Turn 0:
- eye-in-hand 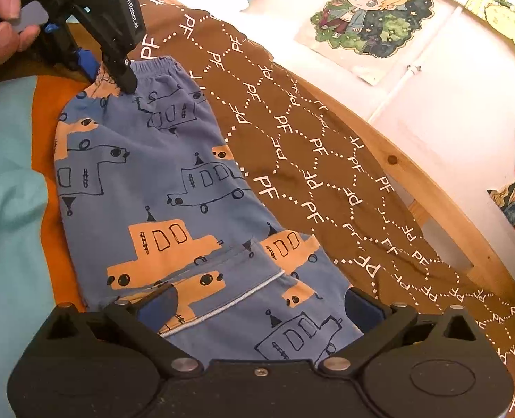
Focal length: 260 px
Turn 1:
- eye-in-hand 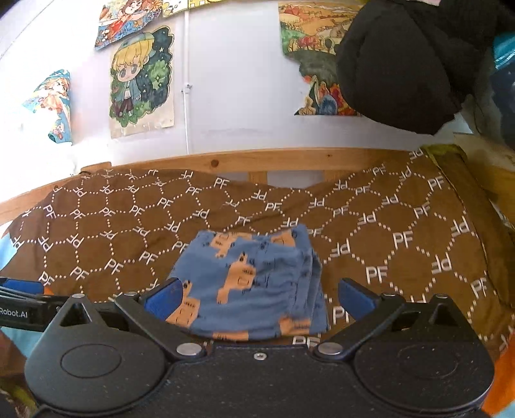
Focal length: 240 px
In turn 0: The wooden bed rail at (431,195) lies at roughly 41cm from the camera.
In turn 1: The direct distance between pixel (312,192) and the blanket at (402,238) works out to 24cm.
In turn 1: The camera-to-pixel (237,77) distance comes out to 57cm.
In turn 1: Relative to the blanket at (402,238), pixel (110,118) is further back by 32cm.
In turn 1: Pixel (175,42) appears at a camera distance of 54cm.
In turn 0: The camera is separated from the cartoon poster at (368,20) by 48cm.
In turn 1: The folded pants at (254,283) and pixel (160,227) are 27cm apart.
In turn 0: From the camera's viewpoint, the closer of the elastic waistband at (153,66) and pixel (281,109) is the elastic waistband at (153,66).
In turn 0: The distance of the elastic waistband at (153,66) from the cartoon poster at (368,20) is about 57cm.
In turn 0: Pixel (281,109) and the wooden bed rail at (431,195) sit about 32cm from each other.
